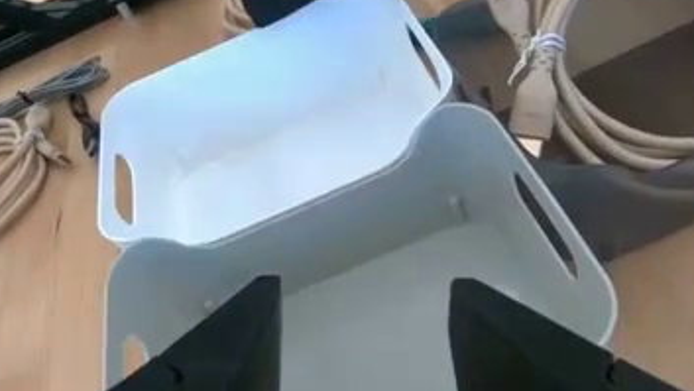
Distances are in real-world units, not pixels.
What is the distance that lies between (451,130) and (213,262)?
0.135 metres

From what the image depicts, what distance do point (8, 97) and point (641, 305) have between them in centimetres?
60.2

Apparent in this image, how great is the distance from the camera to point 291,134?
0.444 meters

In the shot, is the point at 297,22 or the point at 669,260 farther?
the point at 297,22

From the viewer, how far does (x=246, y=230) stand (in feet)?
1.052

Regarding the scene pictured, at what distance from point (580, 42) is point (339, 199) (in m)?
0.192

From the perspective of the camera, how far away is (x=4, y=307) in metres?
0.429

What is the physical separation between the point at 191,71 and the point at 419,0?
7.94 inches

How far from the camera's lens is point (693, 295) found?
0.958ft

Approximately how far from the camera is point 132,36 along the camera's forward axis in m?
0.624

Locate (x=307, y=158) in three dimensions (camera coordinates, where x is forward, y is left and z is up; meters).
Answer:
(0.424, 0.027, 0.025)

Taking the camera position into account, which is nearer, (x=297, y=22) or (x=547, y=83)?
(x=547, y=83)

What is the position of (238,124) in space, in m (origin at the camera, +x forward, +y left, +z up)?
(0.445, 0.076, 0.050)

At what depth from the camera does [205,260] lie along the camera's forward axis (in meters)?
0.321

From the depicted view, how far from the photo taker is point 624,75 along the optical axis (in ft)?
1.262

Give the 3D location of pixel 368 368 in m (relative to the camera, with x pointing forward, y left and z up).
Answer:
(0.313, -0.010, -0.084)

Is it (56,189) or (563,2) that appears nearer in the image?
(563,2)

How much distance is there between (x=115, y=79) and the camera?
58.2cm

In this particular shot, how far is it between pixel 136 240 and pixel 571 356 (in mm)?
261

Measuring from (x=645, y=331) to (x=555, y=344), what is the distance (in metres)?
0.236

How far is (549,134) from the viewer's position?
1.018 feet

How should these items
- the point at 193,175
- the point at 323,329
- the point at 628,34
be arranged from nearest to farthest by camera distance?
1. the point at 323,329
2. the point at 628,34
3. the point at 193,175

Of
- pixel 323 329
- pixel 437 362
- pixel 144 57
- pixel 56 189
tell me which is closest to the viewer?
pixel 437 362
